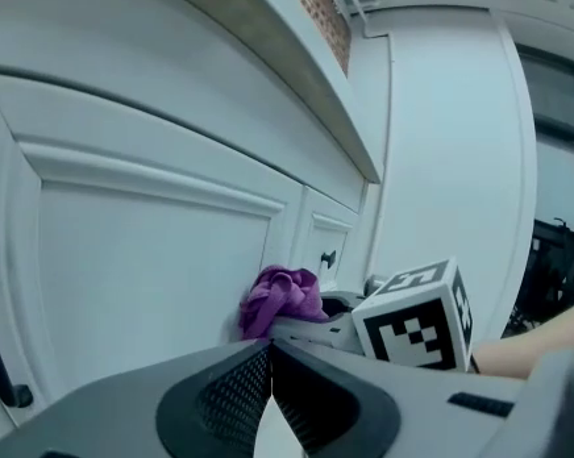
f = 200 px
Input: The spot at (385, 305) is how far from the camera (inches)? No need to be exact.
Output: 4 in
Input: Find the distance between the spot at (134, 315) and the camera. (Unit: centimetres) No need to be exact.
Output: 11 cm
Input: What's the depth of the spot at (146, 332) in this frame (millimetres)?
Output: 113 mm
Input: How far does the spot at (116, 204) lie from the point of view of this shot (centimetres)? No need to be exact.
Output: 9 cm
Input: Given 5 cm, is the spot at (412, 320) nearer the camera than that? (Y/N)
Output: N
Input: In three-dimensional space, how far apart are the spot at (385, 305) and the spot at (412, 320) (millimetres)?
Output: 19 mm
